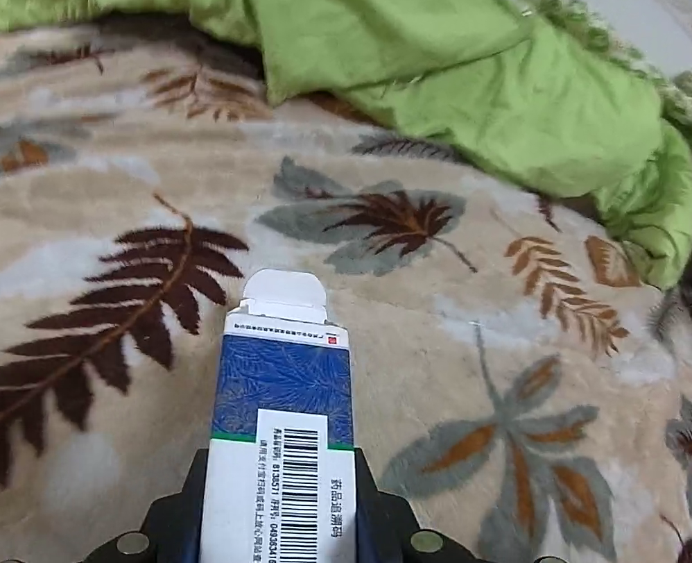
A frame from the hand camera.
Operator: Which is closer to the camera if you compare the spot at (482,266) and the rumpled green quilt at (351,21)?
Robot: The spot at (482,266).
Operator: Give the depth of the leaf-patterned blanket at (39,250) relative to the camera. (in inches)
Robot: 6.1 in.
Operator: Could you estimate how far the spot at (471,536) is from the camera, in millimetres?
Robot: 145 mm.
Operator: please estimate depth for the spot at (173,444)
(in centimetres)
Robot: 12.6 cm.
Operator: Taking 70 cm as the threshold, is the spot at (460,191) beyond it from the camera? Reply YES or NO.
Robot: NO.
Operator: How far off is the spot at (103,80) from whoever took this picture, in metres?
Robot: 0.297 m.
